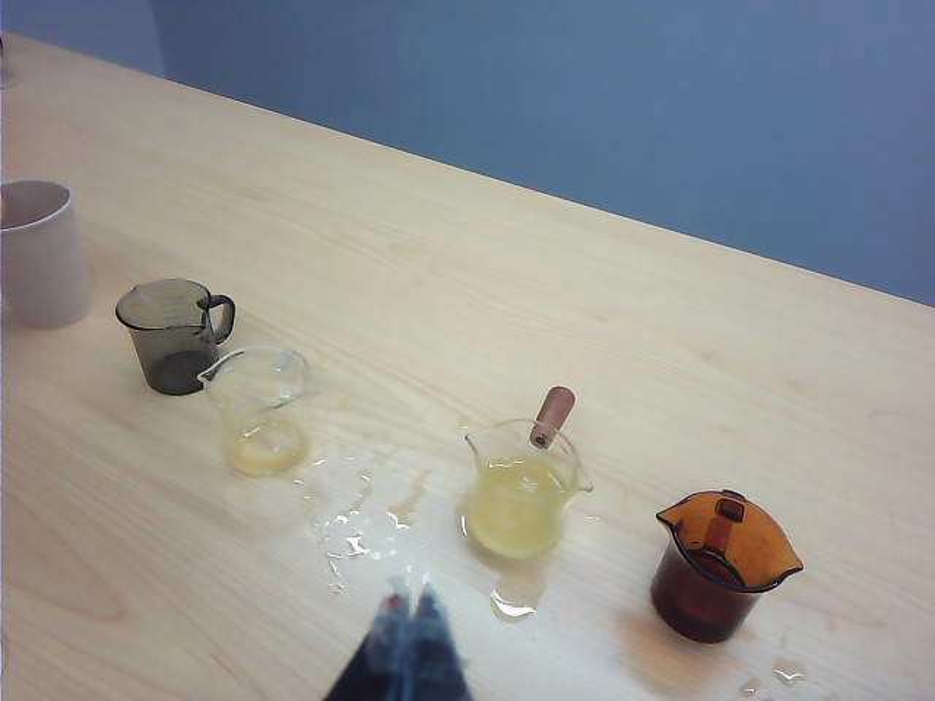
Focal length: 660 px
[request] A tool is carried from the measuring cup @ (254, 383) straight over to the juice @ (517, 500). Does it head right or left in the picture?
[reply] right
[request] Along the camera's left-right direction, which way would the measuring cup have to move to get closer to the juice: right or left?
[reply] right
